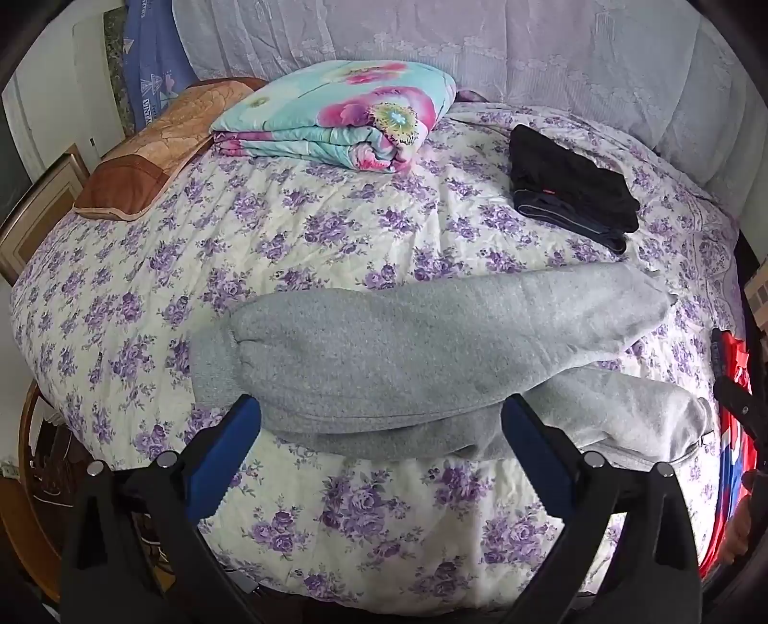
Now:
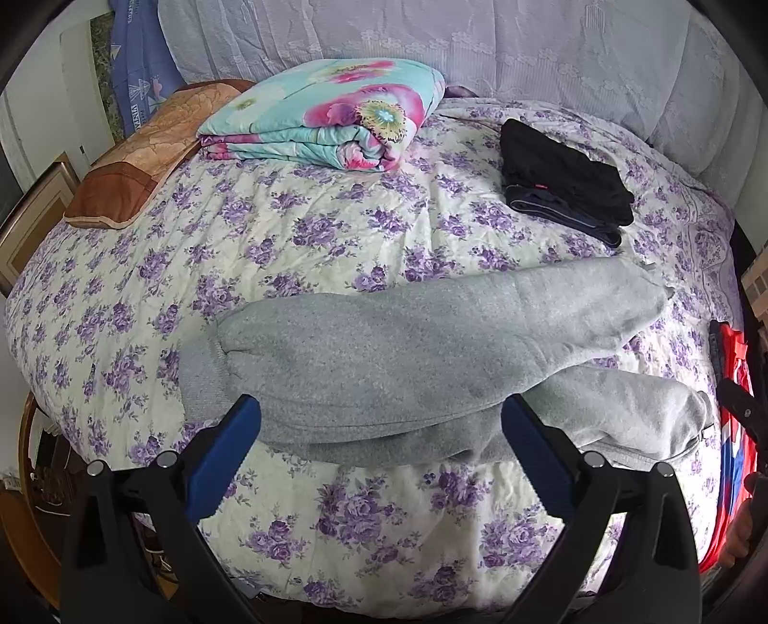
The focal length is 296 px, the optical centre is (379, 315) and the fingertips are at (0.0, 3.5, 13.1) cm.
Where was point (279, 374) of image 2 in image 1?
[290, 364]
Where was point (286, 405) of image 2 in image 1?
[297, 395]
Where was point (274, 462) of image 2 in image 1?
[281, 452]
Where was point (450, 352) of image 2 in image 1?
[458, 349]
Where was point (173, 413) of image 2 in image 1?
[180, 403]
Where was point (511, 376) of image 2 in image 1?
[516, 374]
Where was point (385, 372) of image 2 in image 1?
[394, 366]
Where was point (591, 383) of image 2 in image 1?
[593, 384]
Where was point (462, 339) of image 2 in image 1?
[469, 337]
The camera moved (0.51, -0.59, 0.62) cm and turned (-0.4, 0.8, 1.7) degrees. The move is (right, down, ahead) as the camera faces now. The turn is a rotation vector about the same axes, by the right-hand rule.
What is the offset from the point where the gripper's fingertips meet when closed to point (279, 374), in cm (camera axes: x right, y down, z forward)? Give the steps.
Same point in image 1: (290, 364)
Lens distortion: small
Without the rotation = (290, 364) rotated by (0.4, -0.8, -1.7) degrees = (287, 365)
Disparity in y = 365 - 374 = -9 px, too small to triangulate
Estimated depth ≈ 19.7 cm
Right of the camera ≈ -7.1 cm
Down from the camera ≈ 4.1 cm
Offset = (right, down, depth) - fingertips = (-7.1, 4.1, 19.7) - (0.0, 3.5, 13.1) = (-7.1, 0.6, 6.6) cm
Between the fingers? no
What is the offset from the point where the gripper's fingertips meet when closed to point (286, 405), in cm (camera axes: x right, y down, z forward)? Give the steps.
Same point in image 1: (297, 395)
Lens distortion: small
Without the rotation = (297, 395) rotated by (0.4, -0.8, -1.7) degrees = (295, 396)
Disparity in x = 295 - 286 = 9 px, too small to triangulate
Estimated depth ≈ 19.0 cm
Right of the camera ≈ -6.5 cm
Down from the camera ≈ 6.2 cm
Offset = (right, down, depth) - fingertips = (-6.5, 6.2, 19.0) - (0.0, 3.5, 13.1) = (-6.5, 2.7, 5.9) cm
Between the fingers? no
